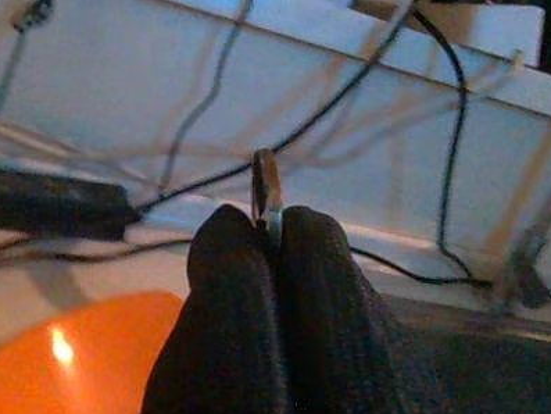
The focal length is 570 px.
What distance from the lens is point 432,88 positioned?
54.9 centimetres

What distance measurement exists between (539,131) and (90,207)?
17.93 inches

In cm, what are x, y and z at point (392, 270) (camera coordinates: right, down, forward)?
(12.2, 6.9, 61.0)

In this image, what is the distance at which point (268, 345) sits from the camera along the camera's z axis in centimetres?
6.3

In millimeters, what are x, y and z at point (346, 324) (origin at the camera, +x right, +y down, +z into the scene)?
(8, 14, 67)

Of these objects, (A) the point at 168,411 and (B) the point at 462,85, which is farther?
(B) the point at 462,85

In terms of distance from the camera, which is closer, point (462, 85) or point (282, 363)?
point (282, 363)

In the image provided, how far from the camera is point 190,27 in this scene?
1.555ft

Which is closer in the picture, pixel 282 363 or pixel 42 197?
pixel 282 363

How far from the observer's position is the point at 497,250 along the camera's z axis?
2.163ft

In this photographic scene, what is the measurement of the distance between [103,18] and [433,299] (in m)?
0.424

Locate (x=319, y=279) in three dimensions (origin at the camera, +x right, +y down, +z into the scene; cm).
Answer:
(0.6, 1.0, 7.5)

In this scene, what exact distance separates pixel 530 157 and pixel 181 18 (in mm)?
390

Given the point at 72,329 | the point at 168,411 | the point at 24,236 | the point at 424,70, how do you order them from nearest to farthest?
the point at 168,411
the point at 72,329
the point at 24,236
the point at 424,70

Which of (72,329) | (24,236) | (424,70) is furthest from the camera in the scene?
(424,70)

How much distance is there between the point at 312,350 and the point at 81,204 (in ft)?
1.416

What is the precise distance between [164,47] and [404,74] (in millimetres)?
224

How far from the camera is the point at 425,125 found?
563mm

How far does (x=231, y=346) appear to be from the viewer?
0.062m

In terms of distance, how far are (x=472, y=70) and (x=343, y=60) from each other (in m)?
0.119

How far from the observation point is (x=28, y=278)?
15.44 inches

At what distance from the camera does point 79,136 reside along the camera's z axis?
493mm

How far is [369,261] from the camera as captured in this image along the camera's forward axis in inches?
23.67
